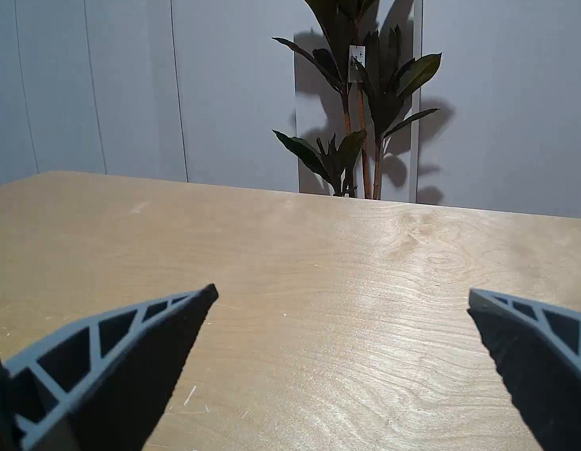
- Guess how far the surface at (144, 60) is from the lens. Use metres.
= 1.9
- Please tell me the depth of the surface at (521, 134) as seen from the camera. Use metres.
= 1.4
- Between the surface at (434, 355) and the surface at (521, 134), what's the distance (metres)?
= 1.5
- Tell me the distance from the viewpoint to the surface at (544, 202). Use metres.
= 1.5
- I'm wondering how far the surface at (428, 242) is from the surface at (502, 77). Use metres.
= 1.3
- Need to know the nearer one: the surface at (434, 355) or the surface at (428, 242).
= surface at (434, 355)
